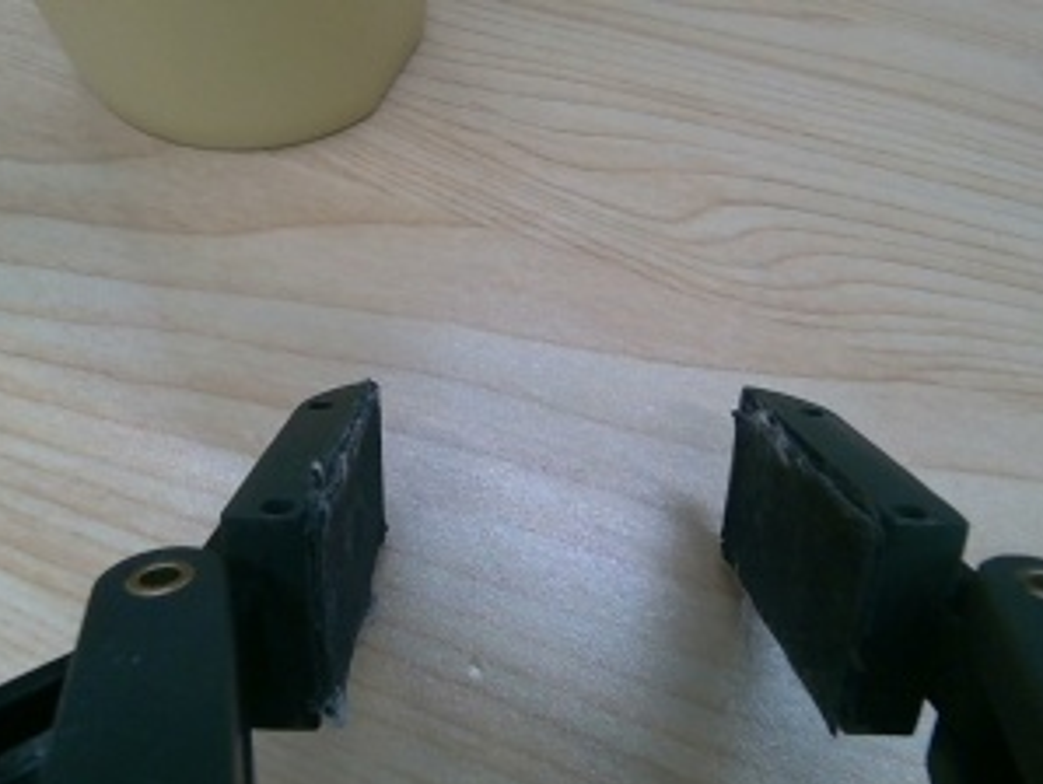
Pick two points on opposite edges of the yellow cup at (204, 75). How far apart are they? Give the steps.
Actual size ≈ 5.9 cm
Edge pixels: (78, 75), (397, 75)
Size in the image = 397 - 78 = 319 px
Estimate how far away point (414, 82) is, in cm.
15.7
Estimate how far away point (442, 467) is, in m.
0.115
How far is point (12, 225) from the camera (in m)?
0.134
